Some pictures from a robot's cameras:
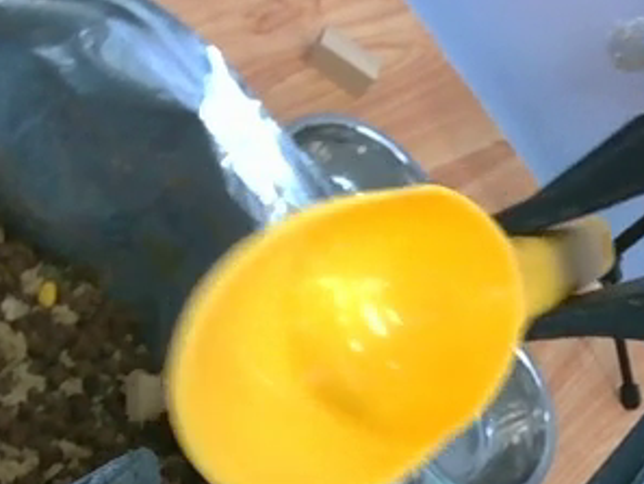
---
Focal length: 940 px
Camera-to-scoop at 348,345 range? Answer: Around 224 mm.
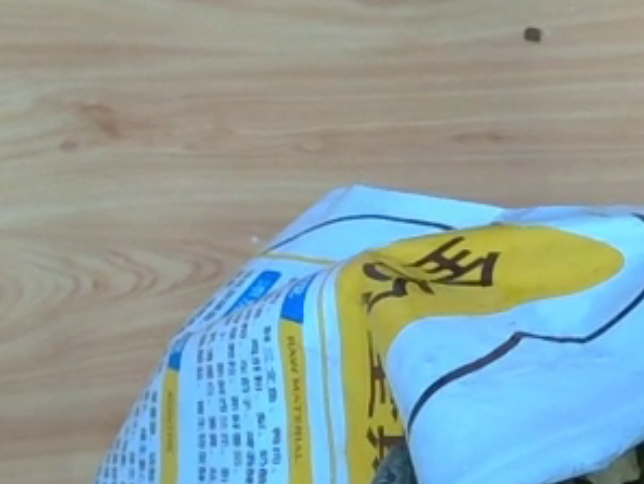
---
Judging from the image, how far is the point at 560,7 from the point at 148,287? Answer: Around 250 mm.
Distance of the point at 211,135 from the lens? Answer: Around 472 mm.
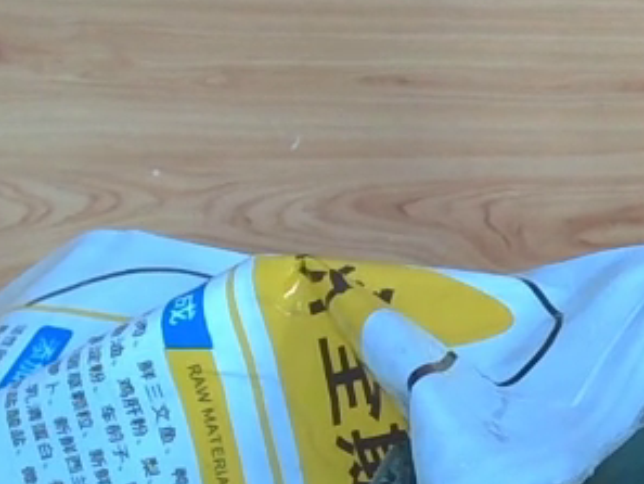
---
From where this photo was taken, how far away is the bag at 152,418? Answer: Around 174 mm.
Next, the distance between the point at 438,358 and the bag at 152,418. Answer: Around 58 mm.
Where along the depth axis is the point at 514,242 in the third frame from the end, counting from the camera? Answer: Around 261 mm.
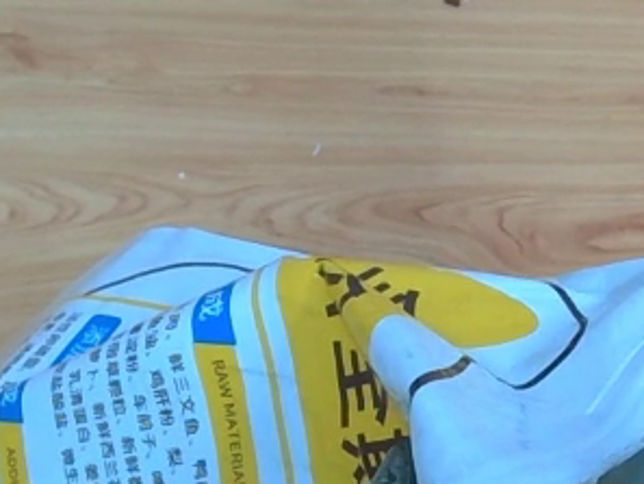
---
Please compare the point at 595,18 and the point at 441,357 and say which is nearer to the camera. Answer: The point at 441,357.
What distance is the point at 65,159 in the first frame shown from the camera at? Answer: Around 327 mm.
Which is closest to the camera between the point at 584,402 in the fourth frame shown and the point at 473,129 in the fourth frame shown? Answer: The point at 584,402 in the fourth frame shown.
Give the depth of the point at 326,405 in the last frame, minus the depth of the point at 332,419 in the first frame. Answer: -52 mm.
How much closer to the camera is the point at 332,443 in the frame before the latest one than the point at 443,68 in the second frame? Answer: 314 mm.
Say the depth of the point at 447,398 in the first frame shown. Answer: Around 223 mm.
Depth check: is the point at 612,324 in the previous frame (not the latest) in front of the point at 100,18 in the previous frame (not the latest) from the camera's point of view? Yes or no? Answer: Yes.
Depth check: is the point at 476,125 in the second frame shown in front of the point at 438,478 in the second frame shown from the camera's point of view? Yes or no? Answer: No.
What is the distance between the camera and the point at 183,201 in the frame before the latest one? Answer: Around 432 mm.
